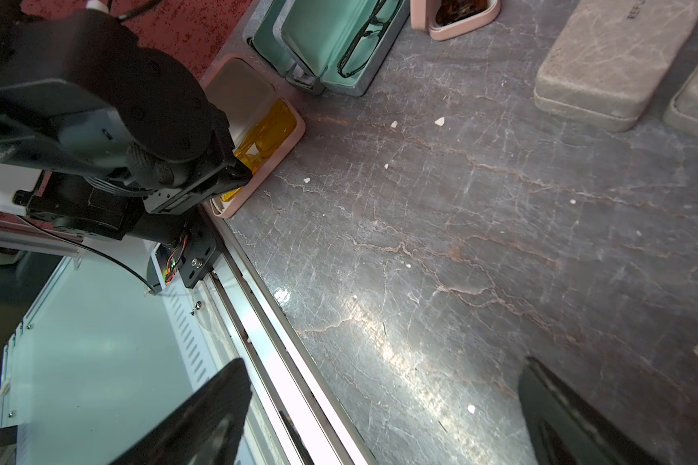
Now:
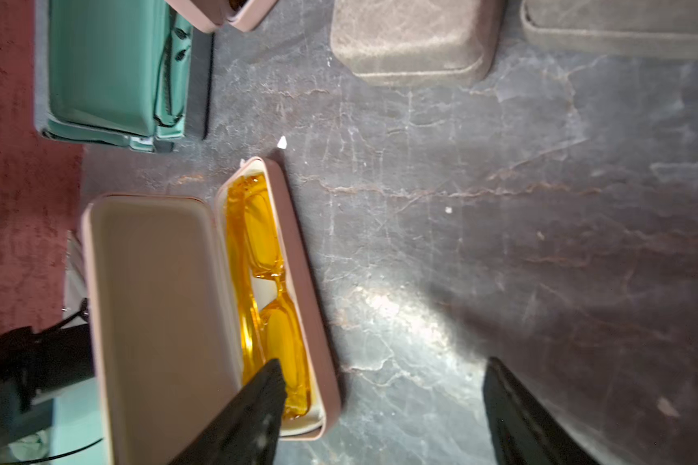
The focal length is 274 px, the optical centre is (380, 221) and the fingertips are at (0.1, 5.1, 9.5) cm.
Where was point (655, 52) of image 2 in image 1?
out of view
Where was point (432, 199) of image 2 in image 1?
[562, 191]
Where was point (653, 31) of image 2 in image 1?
out of view
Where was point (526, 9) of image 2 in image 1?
[675, 101]
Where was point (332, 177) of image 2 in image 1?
[479, 156]
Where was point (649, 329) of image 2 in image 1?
out of view
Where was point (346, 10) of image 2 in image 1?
[560, 57]
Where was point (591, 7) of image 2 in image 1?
out of view
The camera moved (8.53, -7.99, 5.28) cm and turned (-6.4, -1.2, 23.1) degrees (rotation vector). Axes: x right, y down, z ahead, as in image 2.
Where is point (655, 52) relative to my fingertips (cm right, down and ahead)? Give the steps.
In image 1: out of view, so can't triangulate
Estimated depth ≈ 8.6 cm
Right of the camera ≈ 8.7 cm
Down from the camera ≈ -5.0 cm
Offset = (right, down, depth) − fingertips = (8.7, -5.0, 8.6) − (0.1, 5.1, 9.5) = (8.6, -10.1, -0.9) cm
Between the fingers? no
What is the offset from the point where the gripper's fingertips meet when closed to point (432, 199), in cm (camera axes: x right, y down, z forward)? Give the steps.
In image 1: (562, 191)
Lens distortion: small
Corrected for the turn = (562, 191) rotated by (6.4, 1.2, -23.1) degrees = (543, 85)
Disparity in y = 85 − 199 = -114 px
Pixels from centre = 85 − 221 = -136 px
Depth = (focal length × move down − pixels from centre × move ahead) / disparity = (274 × (-7.99) − (-136) × 5.28) / (-114) = (-2189.26 − (-718.08)) / (-114) = -1471.18 / (-114) = 12.9 cm
Right of the camera = (x − centre x) × depth / focal length = (432 − 380) × 12.9 / 274 = 2.4 cm
Down from the camera = (y − centre y) × depth / focal length = (199 − 221) × 12.9 / 274 = -1.0 cm
Offset = (right, down, depth) − fingertips = (2.4, -1.0, 12.9) − (0.1, 5.1, 9.5) = (2.3, -6.1, 3.4) cm
Between the fingers? no
